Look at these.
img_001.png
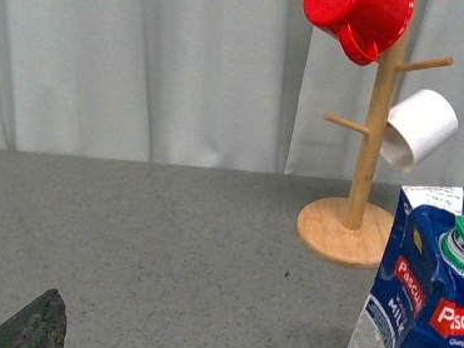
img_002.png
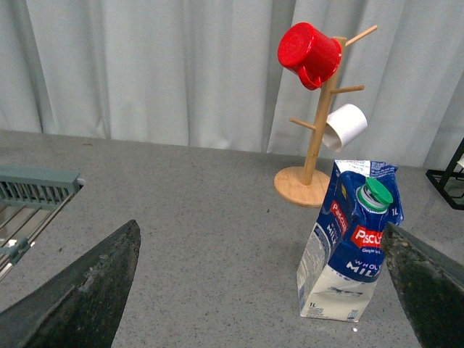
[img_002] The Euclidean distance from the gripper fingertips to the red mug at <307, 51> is 369 mm.
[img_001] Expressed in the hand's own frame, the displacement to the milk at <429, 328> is 105 mm to the right, 125 mm down and 129 mm forward.
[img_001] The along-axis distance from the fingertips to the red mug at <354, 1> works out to 355 mm.
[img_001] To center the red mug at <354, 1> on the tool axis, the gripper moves 97 mm to the right and 17 mm up.
